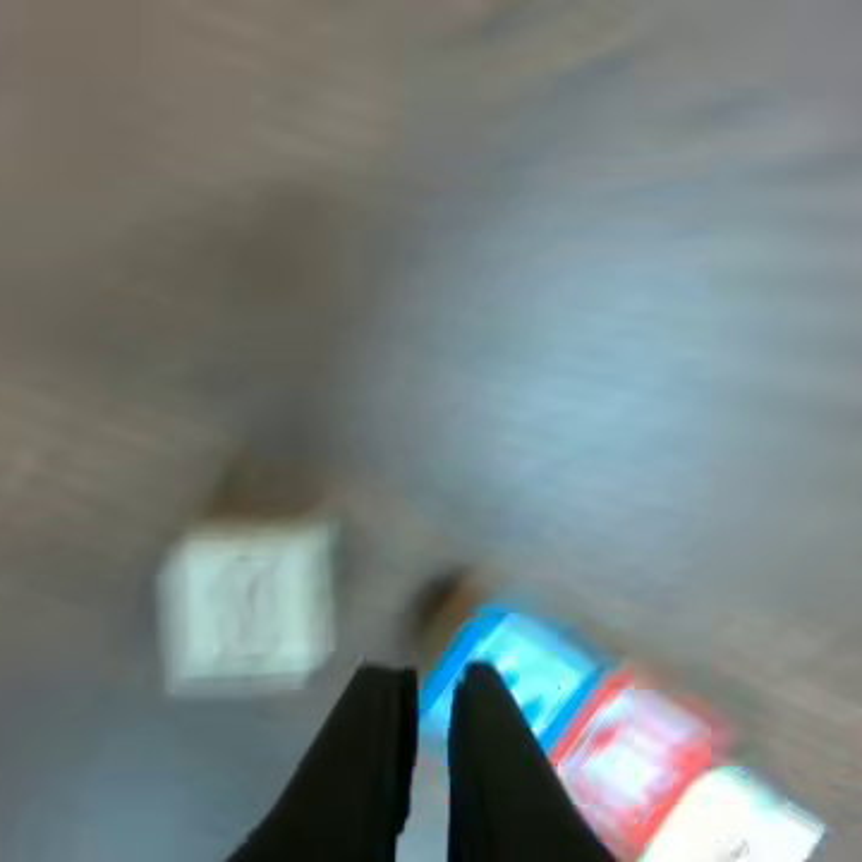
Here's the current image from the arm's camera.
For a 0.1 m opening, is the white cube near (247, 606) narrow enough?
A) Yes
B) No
A
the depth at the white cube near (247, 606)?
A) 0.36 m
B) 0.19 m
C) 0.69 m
B
